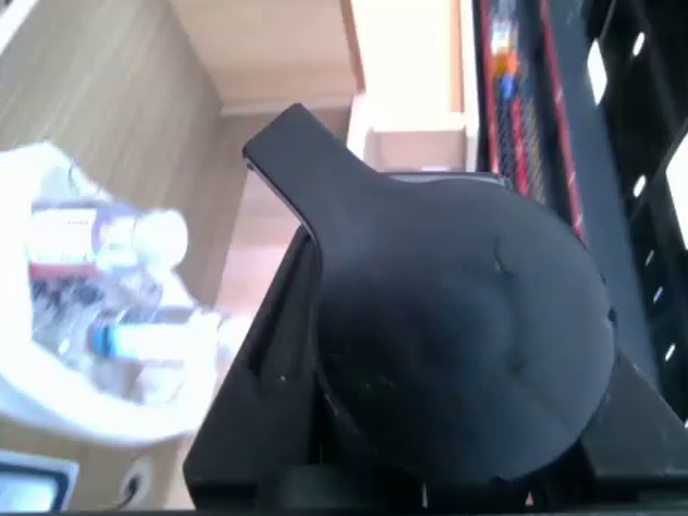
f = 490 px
Give the depth of the point at [172, 114] relative to the camera. (Unit: cm) Tell me briefly. Answer: Approximately 66.1 cm.
I'm trying to tell which is farther from the camera, the point at [304, 47] or the point at [29, 75]. Answer in a sentence. Answer: That would be the point at [304, 47].
What's the range from the camera to the point at [45, 132]? (Unit: cm) Answer in a sentence. Answer: The camera is 46.3 cm from the point at [45, 132].
